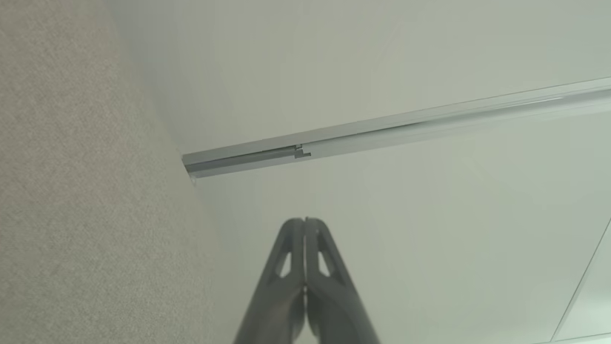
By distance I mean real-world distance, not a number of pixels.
| dist the point at (x=561, y=161) to the point at (x=201, y=27) | 69.7 centimetres |
| measured distance the point at (x=135, y=199) to the point at (x=38, y=298) | 11.5 centimetres |
| distance camera to the point at (x=561, y=161) | 70.2 centimetres |
